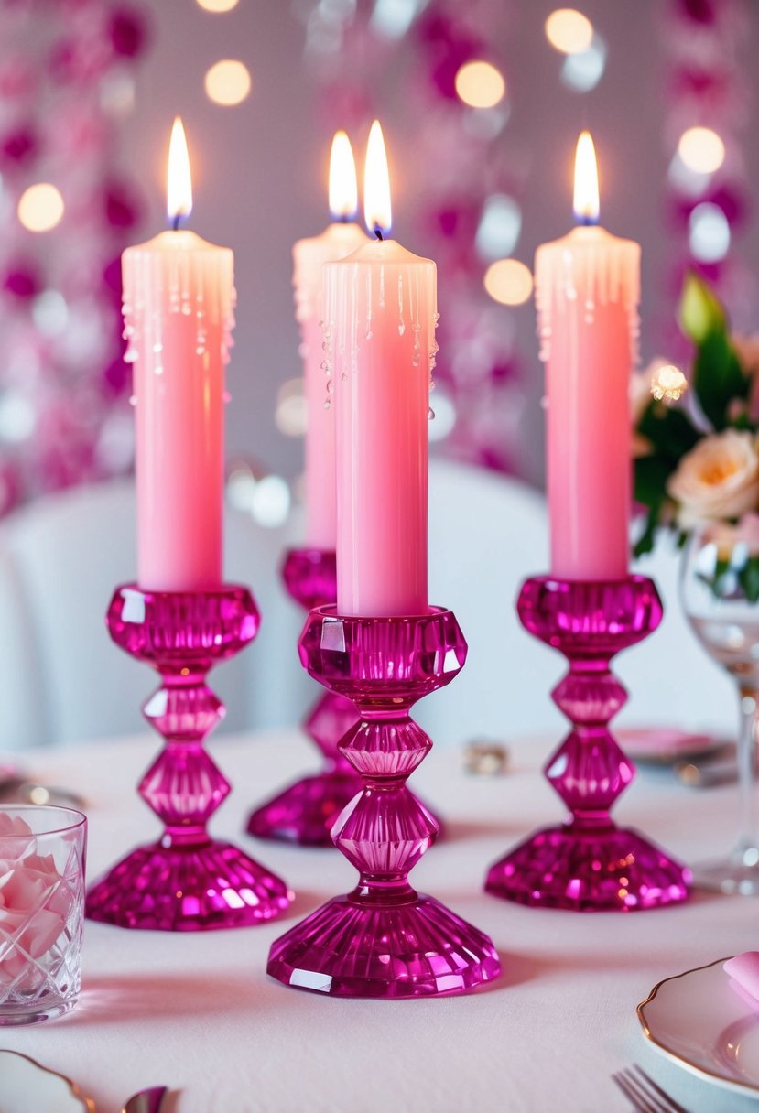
Q: For this image, determine the depth of the magenta crystal candle holder seen at 385,820. No need to be exact. Say it as you would aloud.
A: six hundred seventy millimetres
Q: Distance from camera to the lit candle flame seen at 376,184: does it exceed 300 millimetres?
A: yes
Q: Judging from the image, how far is the lit candle flame seen at 376,184 from the surface at 417,296? No need to be exact. Say it as you would aloud.
A: forty-one millimetres
Q: Guess how far the pink pillar candle seen at 178,405 is from the lens. No need to be exact. Say it as you would aloud.
A: seven hundred fifty-two millimetres
Q: Is the separation between the surface at 417,296 and the camera under 300 millimetres?
A: no
Q: What distance separates the surface at 699,471 from the camera? No need to be exact. Say it as you would aloud.
A: eight hundred fifty-one millimetres
Q: Could you work out the distance between the pink pillar candle seen at 178,405 and the magenta crystal candle holder seen at 385,820? No need to be exact. Say it as you would aloud.
A: one hundred seventy-four millimetres
